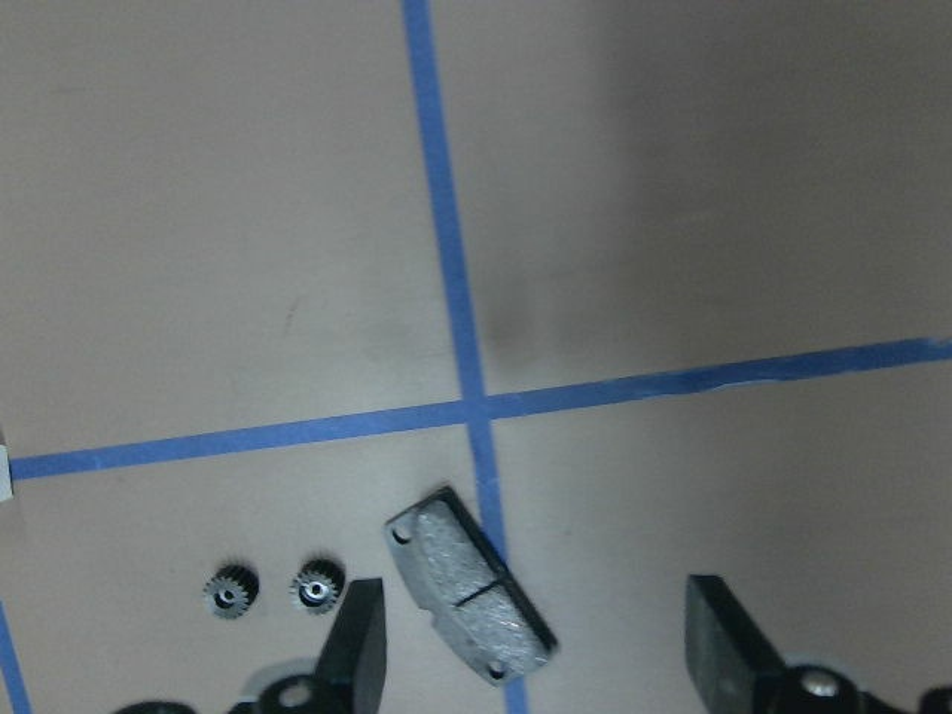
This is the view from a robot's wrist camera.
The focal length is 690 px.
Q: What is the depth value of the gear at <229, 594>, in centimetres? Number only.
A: 31.8
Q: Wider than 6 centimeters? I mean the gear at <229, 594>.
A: No
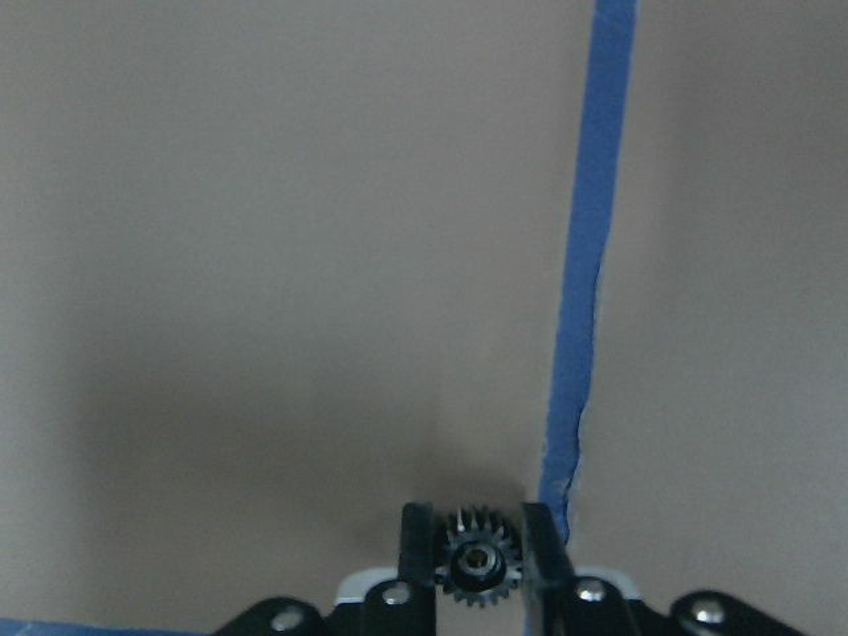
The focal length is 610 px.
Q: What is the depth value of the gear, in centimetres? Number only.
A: 14.9
